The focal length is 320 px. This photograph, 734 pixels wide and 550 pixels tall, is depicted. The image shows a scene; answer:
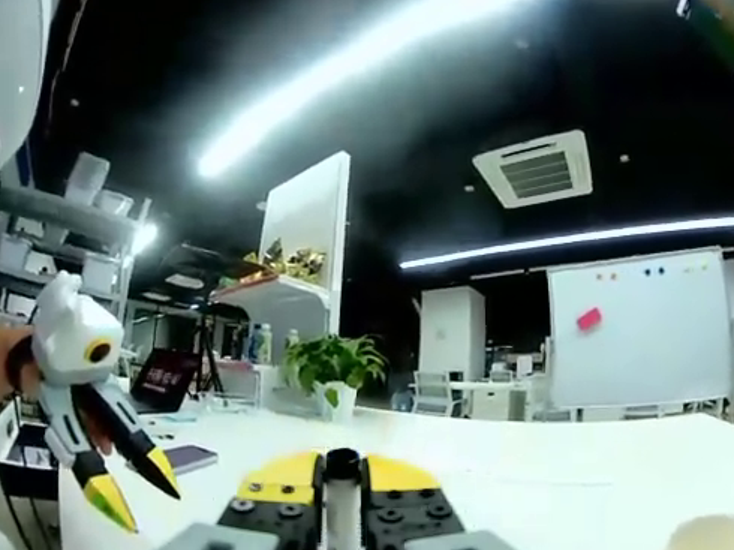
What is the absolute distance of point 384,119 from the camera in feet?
7.560

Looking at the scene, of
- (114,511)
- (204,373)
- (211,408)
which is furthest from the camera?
(204,373)

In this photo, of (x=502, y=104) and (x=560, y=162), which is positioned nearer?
(x=502, y=104)

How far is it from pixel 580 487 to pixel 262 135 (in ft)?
9.771

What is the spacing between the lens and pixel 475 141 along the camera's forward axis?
94.61 inches

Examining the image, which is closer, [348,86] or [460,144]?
[348,86]

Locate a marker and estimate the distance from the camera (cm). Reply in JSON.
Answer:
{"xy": [342, 514], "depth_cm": 10.0}

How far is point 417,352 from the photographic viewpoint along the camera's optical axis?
6232 millimetres

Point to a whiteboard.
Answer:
(640,327)

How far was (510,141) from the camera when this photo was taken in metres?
2.118

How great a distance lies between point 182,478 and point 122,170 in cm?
382.5

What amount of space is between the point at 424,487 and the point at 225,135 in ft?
10.066

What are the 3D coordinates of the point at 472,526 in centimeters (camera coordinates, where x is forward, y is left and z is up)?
(26.9, -13.2, -29.1)

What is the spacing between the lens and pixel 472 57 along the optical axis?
64.54 inches

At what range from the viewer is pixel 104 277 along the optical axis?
5.641 feet

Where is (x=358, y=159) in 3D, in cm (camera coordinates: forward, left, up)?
(282.0, 6.5, 108.2)

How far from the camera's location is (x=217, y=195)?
3.395 metres

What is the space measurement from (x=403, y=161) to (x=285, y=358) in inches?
88.31

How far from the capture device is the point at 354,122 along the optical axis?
2367 mm
